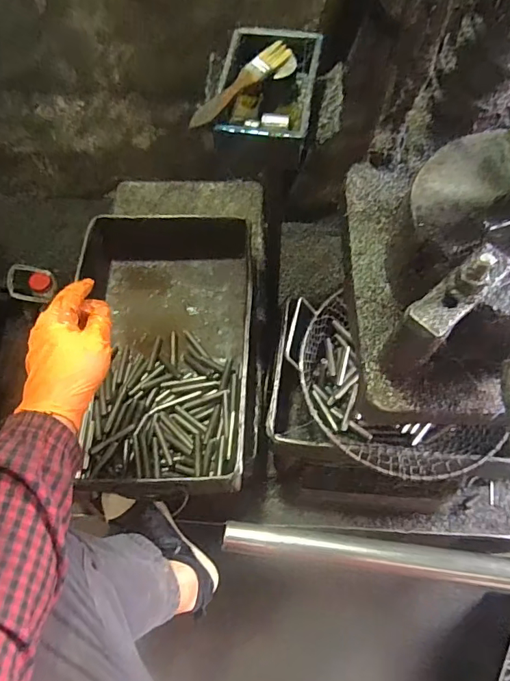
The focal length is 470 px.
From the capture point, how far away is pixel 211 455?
27.16 inches

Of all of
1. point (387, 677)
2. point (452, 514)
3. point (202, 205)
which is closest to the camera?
point (452, 514)

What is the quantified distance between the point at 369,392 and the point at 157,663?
3.211 ft

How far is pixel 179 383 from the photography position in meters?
0.775

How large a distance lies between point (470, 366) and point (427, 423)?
0.358 m

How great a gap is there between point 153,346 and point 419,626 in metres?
0.967

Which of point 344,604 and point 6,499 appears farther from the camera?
point 344,604

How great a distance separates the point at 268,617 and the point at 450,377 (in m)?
0.988

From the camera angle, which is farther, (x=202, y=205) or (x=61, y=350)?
(x=202, y=205)

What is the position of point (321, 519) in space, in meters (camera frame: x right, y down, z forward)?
(0.122, 0.331, 0.853)

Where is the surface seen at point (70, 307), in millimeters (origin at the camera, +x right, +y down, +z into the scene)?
(-193, -34, 487)

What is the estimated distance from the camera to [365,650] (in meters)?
1.123

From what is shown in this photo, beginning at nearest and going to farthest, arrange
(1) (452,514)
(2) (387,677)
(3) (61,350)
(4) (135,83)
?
(3) (61,350)
(1) (452,514)
(2) (387,677)
(4) (135,83)

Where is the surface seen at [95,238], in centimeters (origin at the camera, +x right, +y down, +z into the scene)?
(-29.7, -19.0, 87.2)

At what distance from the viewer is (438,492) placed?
790 mm

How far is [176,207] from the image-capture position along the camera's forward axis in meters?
0.969

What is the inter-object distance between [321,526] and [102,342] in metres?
0.582

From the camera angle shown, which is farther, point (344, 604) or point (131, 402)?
point (344, 604)

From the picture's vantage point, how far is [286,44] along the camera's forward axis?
1.702 feet

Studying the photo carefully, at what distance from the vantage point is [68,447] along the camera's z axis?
1.360 feet

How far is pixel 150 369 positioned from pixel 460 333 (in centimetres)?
53.0

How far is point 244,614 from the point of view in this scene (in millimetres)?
1124

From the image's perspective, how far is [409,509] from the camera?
2.635ft
